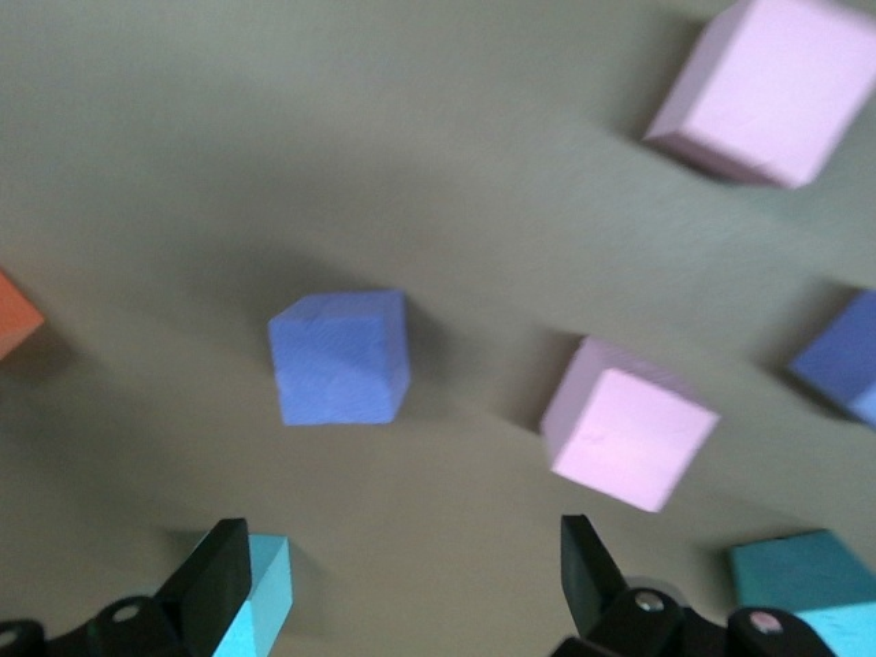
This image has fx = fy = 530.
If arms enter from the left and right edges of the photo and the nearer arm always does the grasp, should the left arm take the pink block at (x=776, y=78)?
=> no
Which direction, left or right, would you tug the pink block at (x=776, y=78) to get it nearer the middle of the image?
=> left
